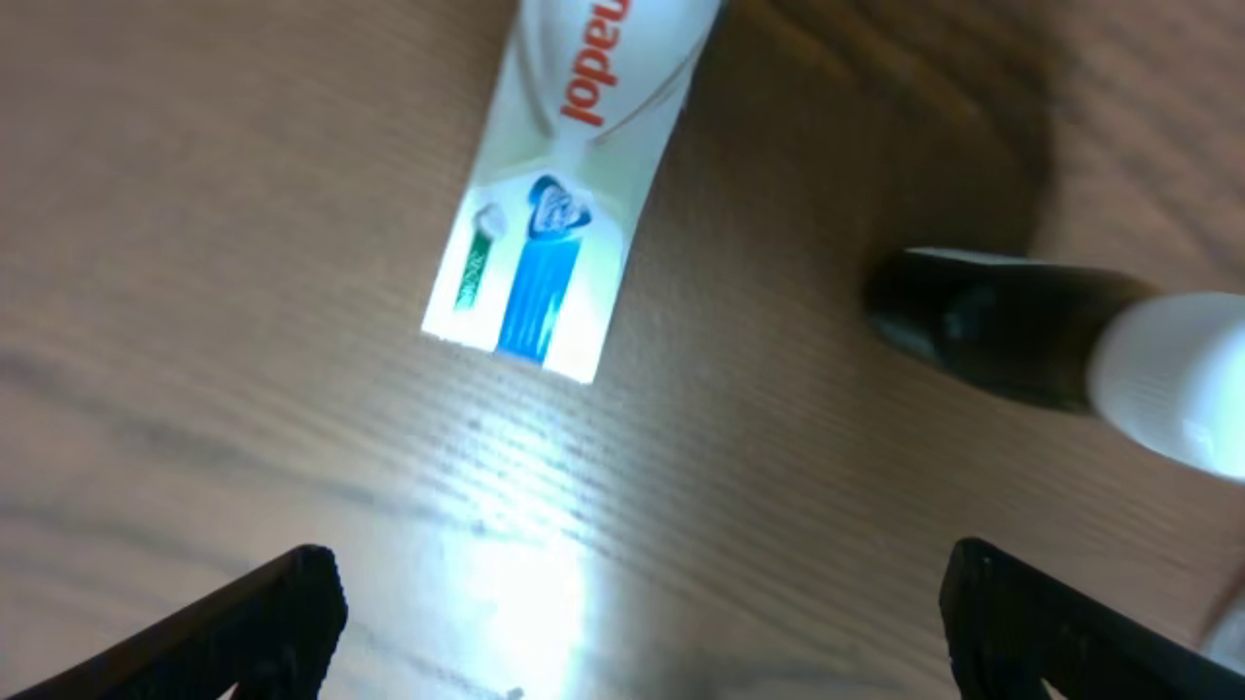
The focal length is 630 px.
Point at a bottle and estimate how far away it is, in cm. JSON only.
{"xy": [1070, 339], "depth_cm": 12.8}
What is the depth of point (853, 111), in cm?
19.5
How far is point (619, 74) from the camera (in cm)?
16.5
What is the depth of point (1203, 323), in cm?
10.4
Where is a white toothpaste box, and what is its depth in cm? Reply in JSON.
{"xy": [604, 55], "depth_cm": 16.4}
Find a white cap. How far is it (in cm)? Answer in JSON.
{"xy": [1170, 352], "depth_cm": 10.7}
